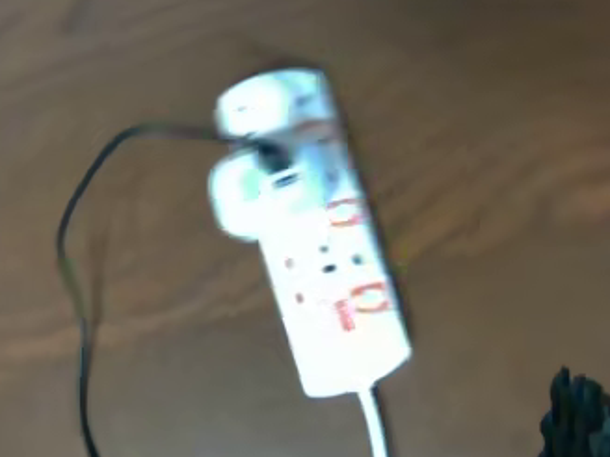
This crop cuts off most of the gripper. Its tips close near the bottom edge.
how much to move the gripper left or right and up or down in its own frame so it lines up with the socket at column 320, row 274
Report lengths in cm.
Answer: Aligning the claw with the socket at column 320, row 274 in the gripper's frame takes 5.7 cm right and 10.1 cm down.
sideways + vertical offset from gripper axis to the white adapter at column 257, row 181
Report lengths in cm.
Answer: Move the gripper 1.8 cm right and 4.6 cm down.
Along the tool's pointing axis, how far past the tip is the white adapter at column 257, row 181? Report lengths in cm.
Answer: 25.8 cm forward.
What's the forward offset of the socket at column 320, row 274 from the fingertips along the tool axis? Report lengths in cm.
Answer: Around 24.7 cm to go.
